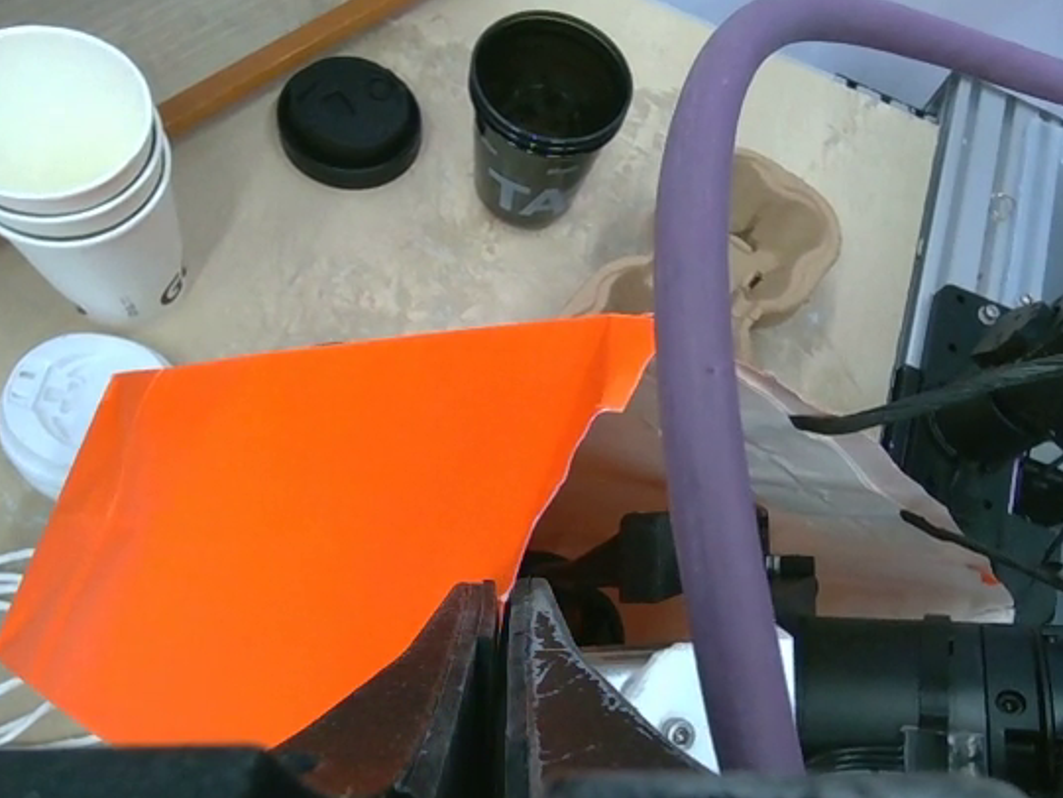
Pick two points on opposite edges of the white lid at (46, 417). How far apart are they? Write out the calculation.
True size ≈ 8.1 cm
Endpoints: (10, 461), (115, 337)
Size in the image = √((115 − 10)² + (461 − 337)²) = 162 px
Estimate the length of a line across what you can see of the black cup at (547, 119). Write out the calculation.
True size ≈ 7.9 cm
Endpoints: (476, 119), (623, 119)
Size in the image = 623 − 476 = 147 px
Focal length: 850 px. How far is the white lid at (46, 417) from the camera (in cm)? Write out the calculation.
Distance = focal length × true size / size in the image = 850 × 8.1 / 162 = 42.5 cm
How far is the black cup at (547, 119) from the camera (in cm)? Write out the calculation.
Distance = focal length × true size / size in the image = 850 × 7.9 / 147 = 45.7 cm
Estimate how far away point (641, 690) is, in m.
0.143
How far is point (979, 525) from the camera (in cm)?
52.3
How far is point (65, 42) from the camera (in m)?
0.360
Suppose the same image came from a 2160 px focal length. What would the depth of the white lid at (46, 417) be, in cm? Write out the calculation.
Distance = focal length × true size / size in the image = 2160 × 8.1 / 162 = 108.0 cm
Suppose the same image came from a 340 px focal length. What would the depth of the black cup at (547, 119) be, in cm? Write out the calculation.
Distance = focal length × true size / size in the image = 340 × 7.9 / 147 = 18.3 cm
